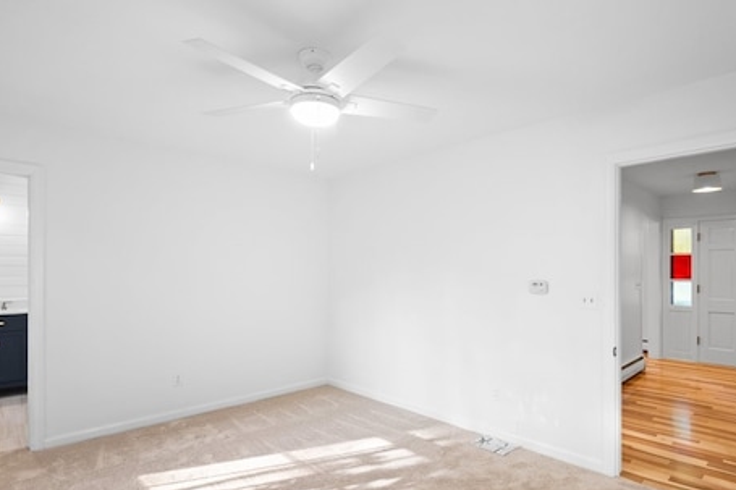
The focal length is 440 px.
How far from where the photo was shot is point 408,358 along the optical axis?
174 inches

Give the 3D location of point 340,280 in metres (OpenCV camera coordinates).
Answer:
(-0.32, 0.45, 5.28)

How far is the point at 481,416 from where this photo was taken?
368 centimetres

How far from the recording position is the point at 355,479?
112 inches

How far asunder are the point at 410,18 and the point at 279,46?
27.7 inches

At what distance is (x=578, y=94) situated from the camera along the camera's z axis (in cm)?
292

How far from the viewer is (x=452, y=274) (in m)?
4.05

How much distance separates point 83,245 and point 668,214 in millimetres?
7854

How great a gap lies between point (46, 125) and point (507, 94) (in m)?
3.53

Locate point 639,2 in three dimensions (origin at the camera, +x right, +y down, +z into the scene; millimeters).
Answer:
(1196, -1055, 1960)

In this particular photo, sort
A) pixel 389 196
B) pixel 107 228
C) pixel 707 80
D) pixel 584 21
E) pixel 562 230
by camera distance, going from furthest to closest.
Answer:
pixel 389 196, pixel 107 228, pixel 562 230, pixel 707 80, pixel 584 21

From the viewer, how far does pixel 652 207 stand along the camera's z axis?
661cm

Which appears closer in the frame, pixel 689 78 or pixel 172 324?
pixel 689 78

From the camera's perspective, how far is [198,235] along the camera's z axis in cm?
441

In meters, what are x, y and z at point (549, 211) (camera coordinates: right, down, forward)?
(1.41, -0.25, 3.36)

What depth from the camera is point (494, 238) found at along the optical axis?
147 inches

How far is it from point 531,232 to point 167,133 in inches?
123

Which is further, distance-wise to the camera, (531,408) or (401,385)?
(401,385)

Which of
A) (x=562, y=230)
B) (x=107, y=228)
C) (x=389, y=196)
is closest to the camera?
(x=562, y=230)

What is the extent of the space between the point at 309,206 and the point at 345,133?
1.66m

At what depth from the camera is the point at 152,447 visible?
3448 millimetres

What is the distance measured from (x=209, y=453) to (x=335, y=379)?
2.08 m

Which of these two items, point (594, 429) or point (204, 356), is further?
point (204, 356)
